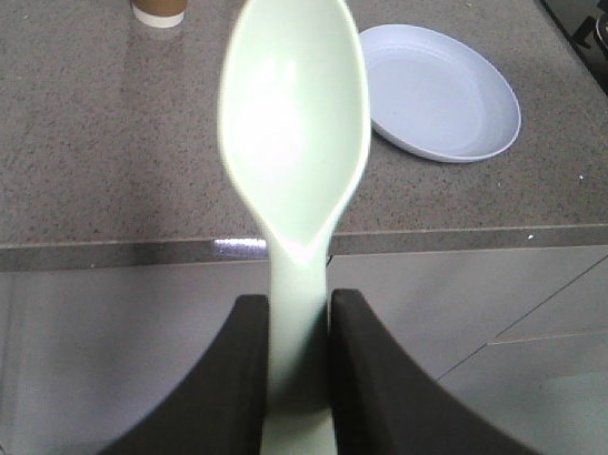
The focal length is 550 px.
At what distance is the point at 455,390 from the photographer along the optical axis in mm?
1275

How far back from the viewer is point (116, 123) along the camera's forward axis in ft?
1.718

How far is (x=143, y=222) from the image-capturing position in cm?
47.4

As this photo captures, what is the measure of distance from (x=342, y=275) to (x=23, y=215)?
32.3 centimetres

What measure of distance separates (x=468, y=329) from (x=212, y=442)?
33.86 inches

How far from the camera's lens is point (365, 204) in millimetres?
550

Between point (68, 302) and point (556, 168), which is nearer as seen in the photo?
point (68, 302)

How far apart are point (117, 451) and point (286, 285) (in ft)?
0.182

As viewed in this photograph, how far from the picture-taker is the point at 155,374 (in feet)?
2.517

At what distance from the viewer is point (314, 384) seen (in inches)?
4.42

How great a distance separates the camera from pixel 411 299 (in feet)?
2.332

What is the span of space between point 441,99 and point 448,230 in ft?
0.621

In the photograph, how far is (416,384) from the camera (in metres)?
0.084

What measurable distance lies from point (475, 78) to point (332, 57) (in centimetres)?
60.6

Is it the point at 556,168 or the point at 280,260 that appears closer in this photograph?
the point at 280,260

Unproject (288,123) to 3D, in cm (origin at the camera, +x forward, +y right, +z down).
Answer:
(13.8, -0.4, -2.6)

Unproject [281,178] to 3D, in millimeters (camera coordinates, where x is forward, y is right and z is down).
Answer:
(132, -5, -12)

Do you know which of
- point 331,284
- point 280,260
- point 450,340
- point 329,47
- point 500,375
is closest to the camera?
point 280,260

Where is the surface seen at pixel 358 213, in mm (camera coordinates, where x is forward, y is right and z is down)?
(543, 54, -14)

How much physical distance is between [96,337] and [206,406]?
0.598 metres

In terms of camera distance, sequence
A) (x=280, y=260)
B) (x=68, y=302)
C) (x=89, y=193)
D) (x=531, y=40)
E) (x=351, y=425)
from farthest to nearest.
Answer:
(x=531, y=40) > (x=68, y=302) > (x=89, y=193) > (x=280, y=260) > (x=351, y=425)

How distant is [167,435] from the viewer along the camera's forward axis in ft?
0.230
